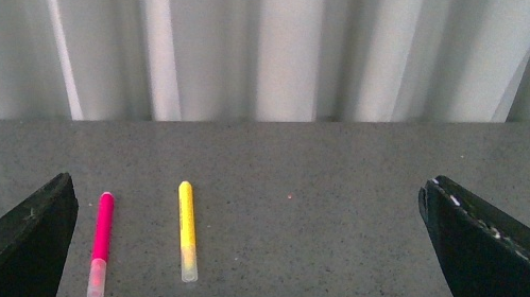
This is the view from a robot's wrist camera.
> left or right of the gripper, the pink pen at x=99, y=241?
left
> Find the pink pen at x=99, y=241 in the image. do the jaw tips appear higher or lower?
higher
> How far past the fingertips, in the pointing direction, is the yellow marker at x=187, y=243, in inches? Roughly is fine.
9 inches
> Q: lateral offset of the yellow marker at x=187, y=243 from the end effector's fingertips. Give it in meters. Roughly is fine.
left by 0.03 meters
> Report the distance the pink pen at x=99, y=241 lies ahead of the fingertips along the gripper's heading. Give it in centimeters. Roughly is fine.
22 centimeters
